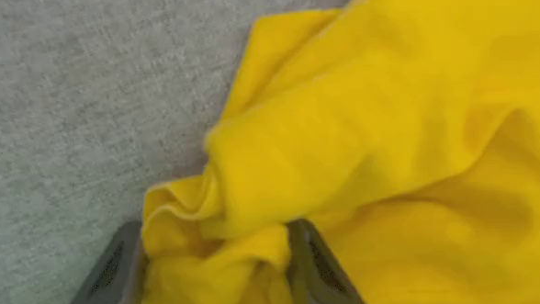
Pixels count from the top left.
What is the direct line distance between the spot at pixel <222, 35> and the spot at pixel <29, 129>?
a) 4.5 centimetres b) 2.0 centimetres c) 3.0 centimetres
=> a) 4.5 centimetres
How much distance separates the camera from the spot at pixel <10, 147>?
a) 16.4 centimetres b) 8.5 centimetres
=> b) 8.5 centimetres
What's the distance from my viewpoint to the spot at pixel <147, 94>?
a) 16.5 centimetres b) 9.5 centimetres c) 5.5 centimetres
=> b) 9.5 centimetres
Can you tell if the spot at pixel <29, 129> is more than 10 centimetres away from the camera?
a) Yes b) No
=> b) No
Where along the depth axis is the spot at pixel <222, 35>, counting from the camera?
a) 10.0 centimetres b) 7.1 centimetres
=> a) 10.0 centimetres
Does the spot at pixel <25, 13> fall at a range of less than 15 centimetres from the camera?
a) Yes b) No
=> a) Yes
